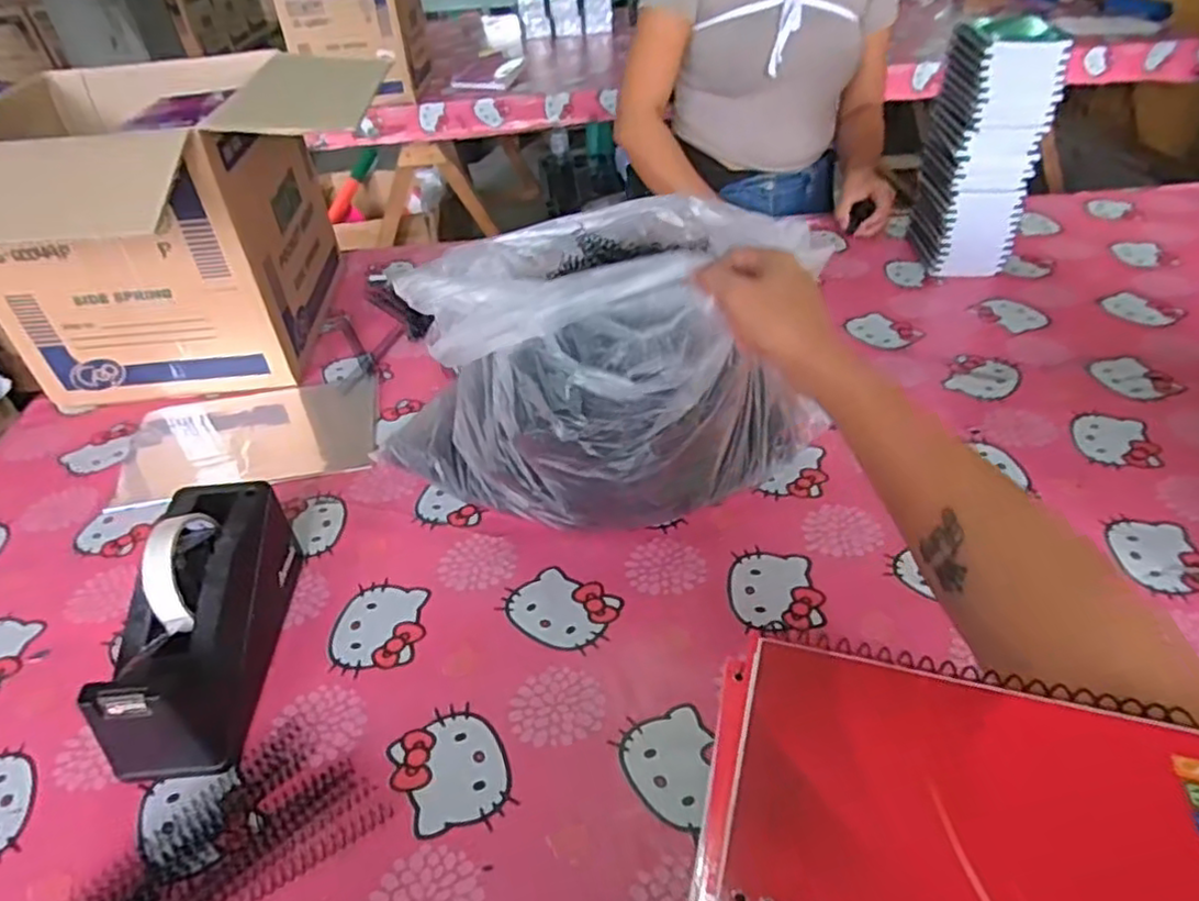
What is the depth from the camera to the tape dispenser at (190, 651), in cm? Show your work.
Edges: (241, 482), (145, 782)
Actual size across the view: about 22.9 cm
Size in pixels = sqrt((241 - 145)^2 + (782 - 482)^2) = 315 px
Focal length: about 720 px
Distance = focal length * actual size / size in pixels = 720 * 22.9 / 315 = 52.3 cm
